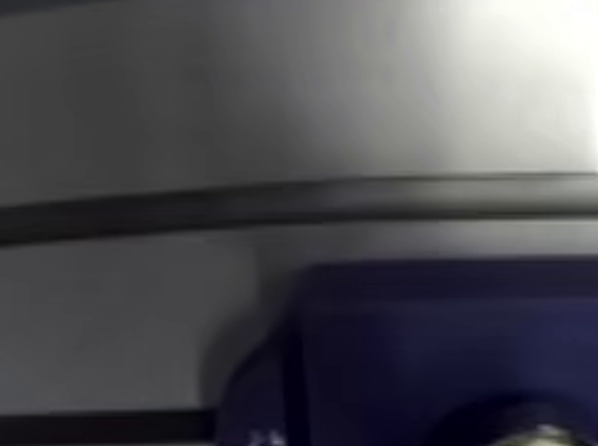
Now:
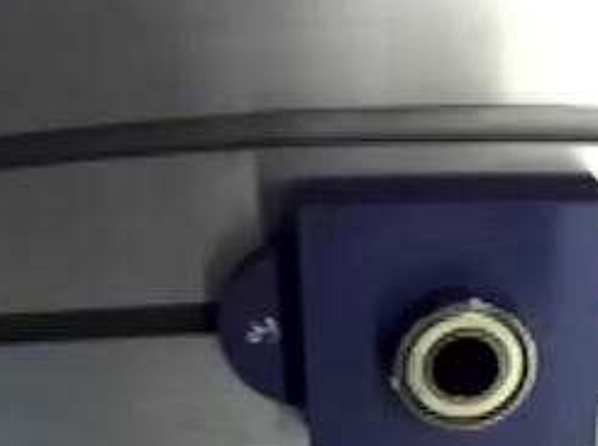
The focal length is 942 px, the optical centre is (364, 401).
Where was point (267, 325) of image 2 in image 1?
[271, 438]
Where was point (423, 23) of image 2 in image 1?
[461, 73]
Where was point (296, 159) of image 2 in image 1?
[307, 240]
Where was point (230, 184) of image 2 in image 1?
[227, 269]
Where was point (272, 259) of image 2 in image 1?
[276, 362]
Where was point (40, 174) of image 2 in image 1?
[9, 257]
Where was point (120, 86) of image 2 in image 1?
[98, 153]
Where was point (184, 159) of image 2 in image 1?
[175, 240]
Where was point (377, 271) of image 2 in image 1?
[406, 382]
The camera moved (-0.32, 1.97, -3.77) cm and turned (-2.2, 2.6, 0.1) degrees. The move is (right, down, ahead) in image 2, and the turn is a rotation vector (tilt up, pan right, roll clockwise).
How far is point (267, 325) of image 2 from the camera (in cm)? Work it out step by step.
Same point in image 1: (271, 438)
Lens distortion: small
Without the rotation = (271, 438) rotated by (2.2, -2.6, -0.1) degrees = (228, 402)
Shift in y = 402 − 325 = 77 px
Pixels from centre = 402 − 401 = 1 px
Depth = (focal length × move down − pixels from centre × move ahead) ÷ shift = (942 × 1.97 − 1 × (-3.77)) ÷ 77 = (1855.74 − (-3.77)) ÷ 77 = 1859.51 ÷ 77 = 24.1 cm
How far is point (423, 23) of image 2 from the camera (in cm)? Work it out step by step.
Same point in image 1: (461, 73)
Lens distortion: too large to triangulate
Depth by eye ≈ 21.0 cm
